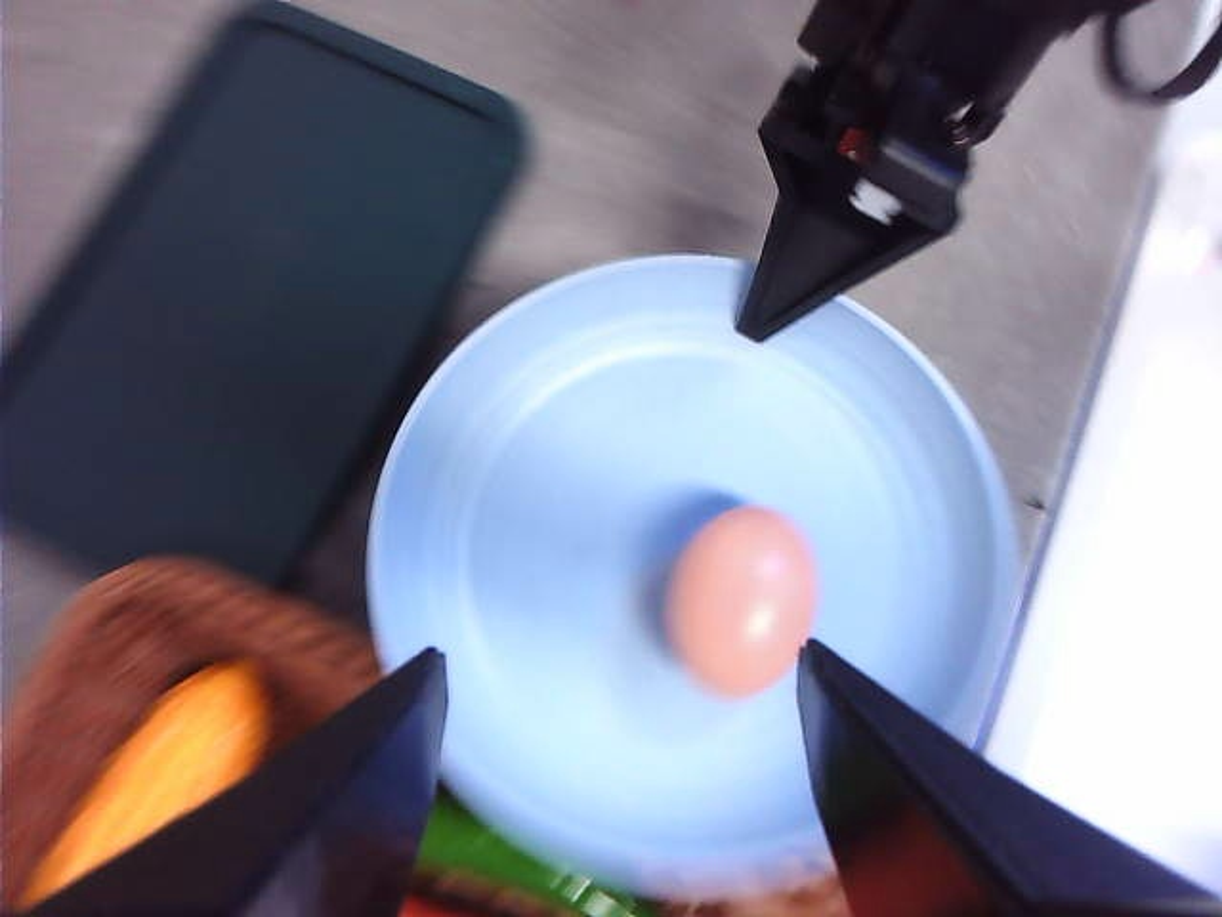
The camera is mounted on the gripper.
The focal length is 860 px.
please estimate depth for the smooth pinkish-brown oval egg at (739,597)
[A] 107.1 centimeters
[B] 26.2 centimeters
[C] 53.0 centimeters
[B] 26.2 centimeters
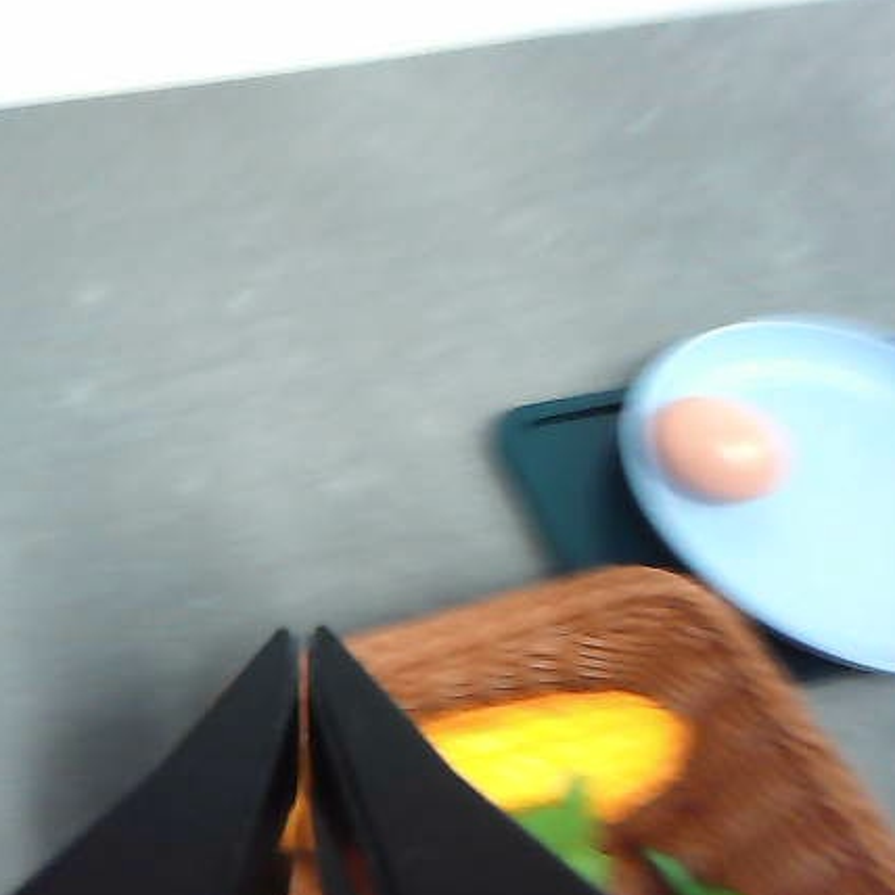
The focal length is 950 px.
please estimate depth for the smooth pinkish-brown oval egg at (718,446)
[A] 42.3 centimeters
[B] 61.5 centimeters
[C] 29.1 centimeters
[A] 42.3 centimeters
